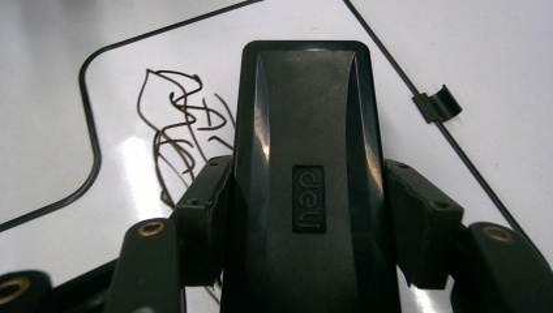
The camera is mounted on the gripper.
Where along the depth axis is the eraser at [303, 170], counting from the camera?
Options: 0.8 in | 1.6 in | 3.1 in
3.1 in
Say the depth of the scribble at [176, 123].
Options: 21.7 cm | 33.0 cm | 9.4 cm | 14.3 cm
14.3 cm
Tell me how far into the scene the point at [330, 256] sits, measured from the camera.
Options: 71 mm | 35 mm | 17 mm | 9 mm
71 mm
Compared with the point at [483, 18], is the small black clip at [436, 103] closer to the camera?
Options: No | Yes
Yes
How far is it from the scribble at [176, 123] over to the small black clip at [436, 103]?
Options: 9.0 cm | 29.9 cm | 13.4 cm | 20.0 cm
13.4 cm
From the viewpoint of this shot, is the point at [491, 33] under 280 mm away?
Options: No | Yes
Yes
